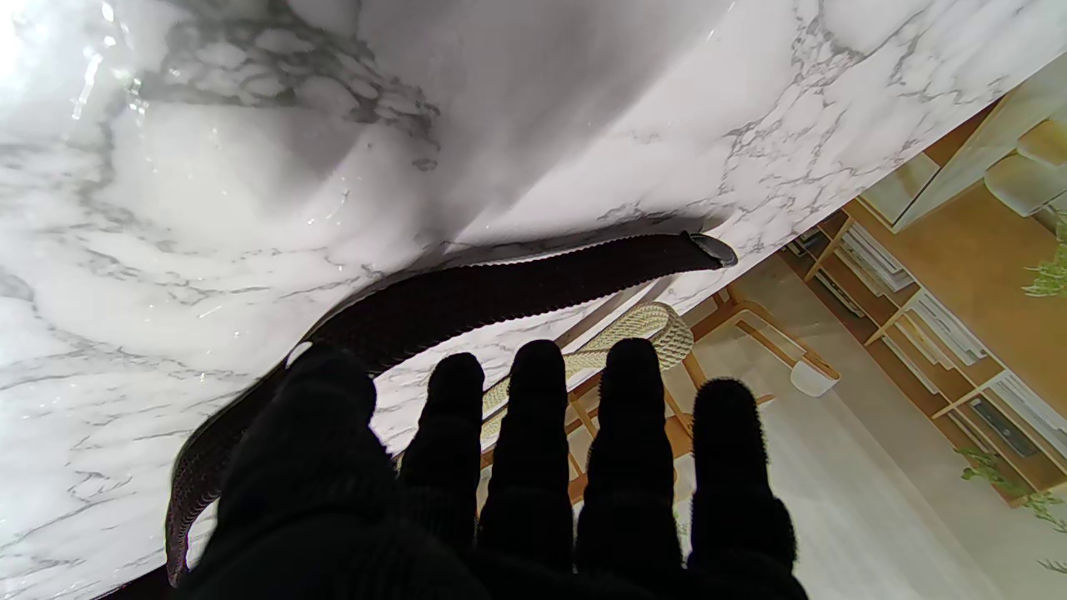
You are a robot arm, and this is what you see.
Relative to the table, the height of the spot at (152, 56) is 0.0 cm.
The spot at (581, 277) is 2.1 cm above the table.
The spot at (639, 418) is 9.5 cm above the table.
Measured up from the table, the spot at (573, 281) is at 2.2 cm.
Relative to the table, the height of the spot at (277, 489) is 8.6 cm.
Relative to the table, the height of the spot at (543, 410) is 8.0 cm.
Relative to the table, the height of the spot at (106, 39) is 0.0 cm.
